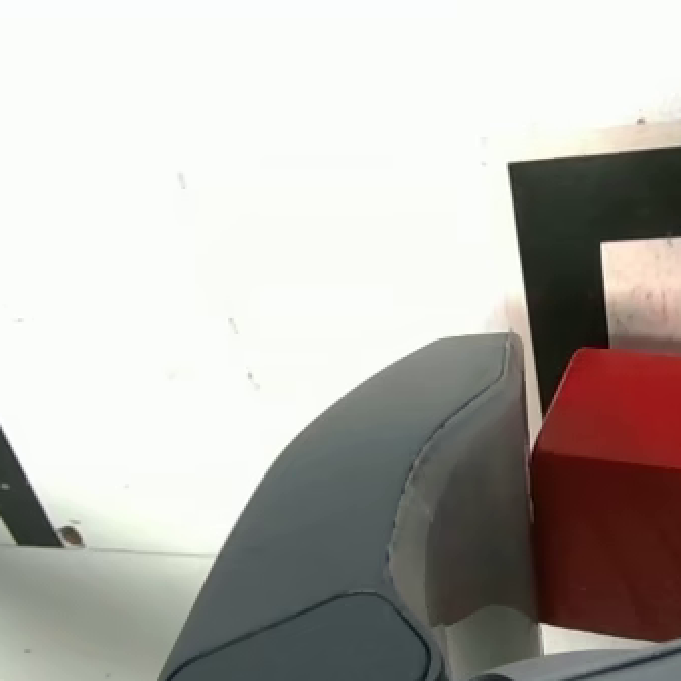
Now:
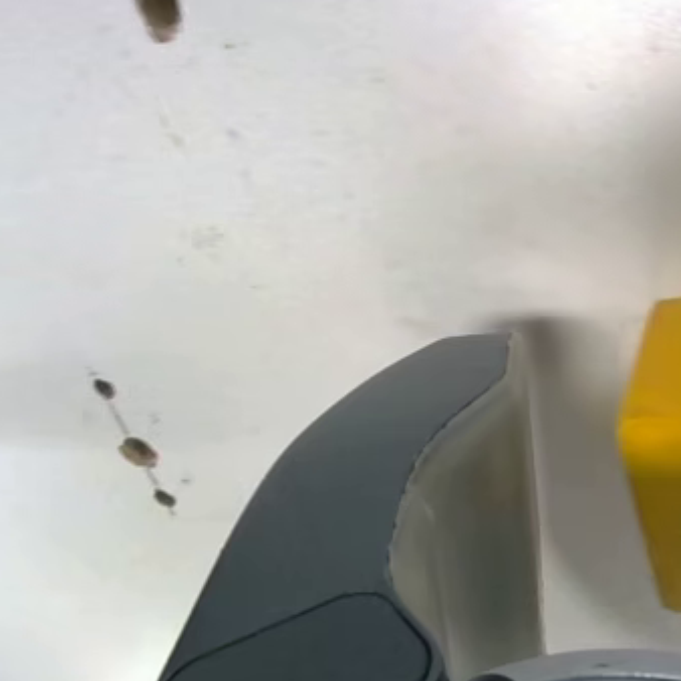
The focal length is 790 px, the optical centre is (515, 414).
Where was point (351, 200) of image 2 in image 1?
out of view
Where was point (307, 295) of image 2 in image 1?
out of view
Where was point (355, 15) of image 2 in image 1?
out of view
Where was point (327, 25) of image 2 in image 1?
out of view
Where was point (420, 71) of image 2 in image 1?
out of view
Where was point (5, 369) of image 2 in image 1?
out of view
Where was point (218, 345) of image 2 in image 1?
out of view
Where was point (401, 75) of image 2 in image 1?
out of view
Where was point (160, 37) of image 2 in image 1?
out of view
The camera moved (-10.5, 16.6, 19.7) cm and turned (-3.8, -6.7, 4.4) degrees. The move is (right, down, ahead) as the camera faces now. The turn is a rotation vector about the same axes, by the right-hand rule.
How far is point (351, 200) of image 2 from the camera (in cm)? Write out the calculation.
Same point in image 1: out of view, so can't triangulate
Depth ≈ 15.2 cm
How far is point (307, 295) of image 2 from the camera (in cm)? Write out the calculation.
Same point in image 1: out of view, so can't triangulate
Depth ≈ 16.8 cm
